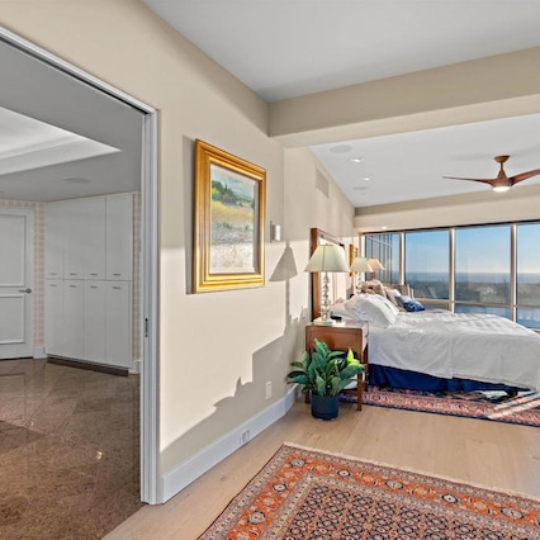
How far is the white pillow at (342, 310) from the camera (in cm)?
446.1
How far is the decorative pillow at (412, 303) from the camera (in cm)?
621.5
